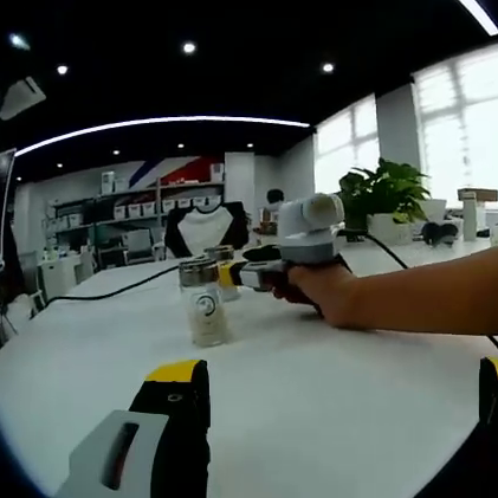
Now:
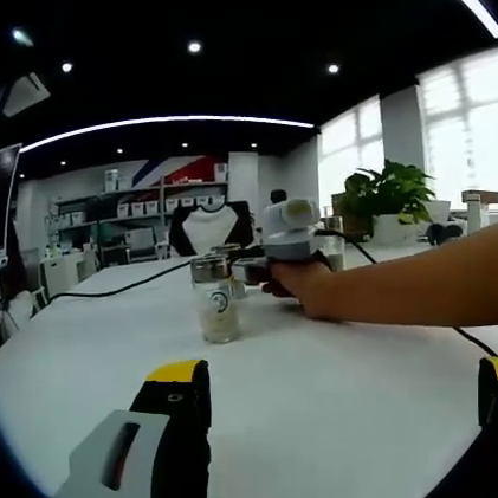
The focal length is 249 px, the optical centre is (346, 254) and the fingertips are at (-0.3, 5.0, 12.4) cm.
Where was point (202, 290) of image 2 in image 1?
[190, 293]
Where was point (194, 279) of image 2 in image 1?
[182, 283]
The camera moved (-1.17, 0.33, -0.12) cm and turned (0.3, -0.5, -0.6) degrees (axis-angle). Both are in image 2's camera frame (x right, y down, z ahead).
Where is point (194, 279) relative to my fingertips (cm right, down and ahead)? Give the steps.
Match in image 1: (182, 283)
Lens distortion: too large to triangulate
Depth by eye ≈ 21.3 cm
Right of the camera ≈ -15.0 cm
Down from the camera ≈ 2.5 cm
Offset = (right, down, depth) - fingertips = (-15.0, 2.5, 21.3) - (-0.3, 5.0, 12.4) = (-14.7, -2.5, 8.9) cm
Between the fingers? no
